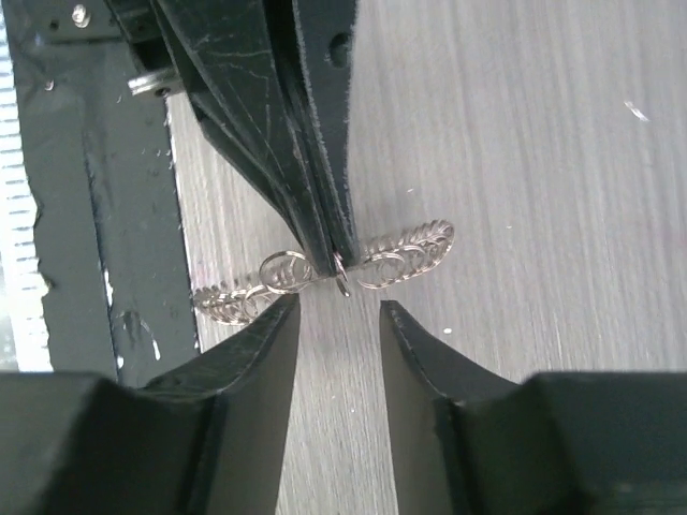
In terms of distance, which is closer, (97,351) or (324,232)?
(324,232)

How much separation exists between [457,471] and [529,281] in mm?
305

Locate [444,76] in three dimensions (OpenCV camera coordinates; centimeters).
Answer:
(7.8, -14.1, 32.6)

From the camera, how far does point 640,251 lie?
0.34m

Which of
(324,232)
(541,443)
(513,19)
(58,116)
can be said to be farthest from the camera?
(513,19)

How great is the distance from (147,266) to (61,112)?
0.411 ft

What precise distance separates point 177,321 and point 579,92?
1.189ft

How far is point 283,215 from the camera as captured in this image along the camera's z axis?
0.17m

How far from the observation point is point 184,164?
12.12 inches

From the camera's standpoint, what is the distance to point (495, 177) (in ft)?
1.09

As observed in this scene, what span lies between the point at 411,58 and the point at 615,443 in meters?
0.34

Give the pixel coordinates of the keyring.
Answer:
(413, 252)

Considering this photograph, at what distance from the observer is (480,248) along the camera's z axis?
1.086ft

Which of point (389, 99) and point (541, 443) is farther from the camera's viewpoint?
point (389, 99)

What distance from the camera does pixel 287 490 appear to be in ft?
1.05

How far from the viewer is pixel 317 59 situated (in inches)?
4.39

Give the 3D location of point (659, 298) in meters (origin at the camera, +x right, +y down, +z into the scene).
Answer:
(0.262, 0.035, 0.347)

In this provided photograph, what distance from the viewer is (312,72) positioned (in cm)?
11.4
